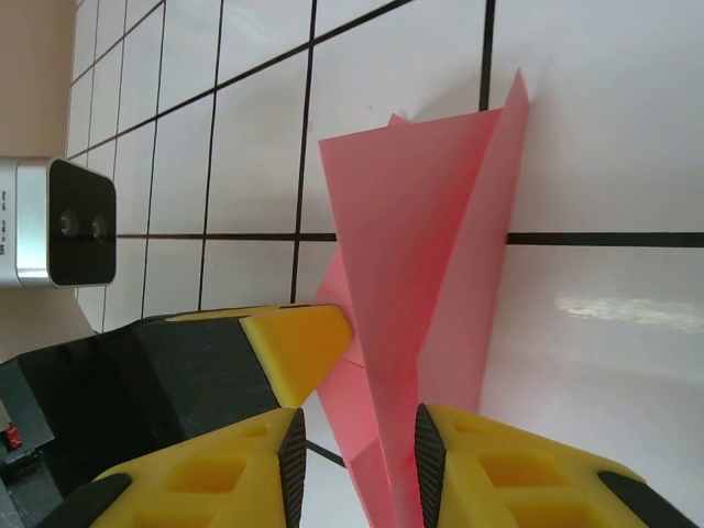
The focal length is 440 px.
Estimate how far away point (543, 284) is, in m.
0.14
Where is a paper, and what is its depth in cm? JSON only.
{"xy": [421, 193], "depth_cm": 15.7}
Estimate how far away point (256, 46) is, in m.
0.26
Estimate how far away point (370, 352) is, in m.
0.15
